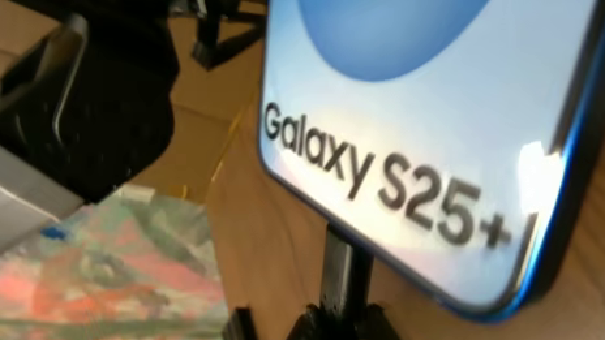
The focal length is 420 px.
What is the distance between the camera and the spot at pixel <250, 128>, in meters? 0.804 m
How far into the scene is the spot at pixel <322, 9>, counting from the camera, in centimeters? 7.2 cm
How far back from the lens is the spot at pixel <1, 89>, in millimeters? 197 mm
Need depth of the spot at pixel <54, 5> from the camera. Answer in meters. 0.172 m
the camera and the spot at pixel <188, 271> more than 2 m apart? No
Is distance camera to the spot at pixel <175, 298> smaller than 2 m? Yes
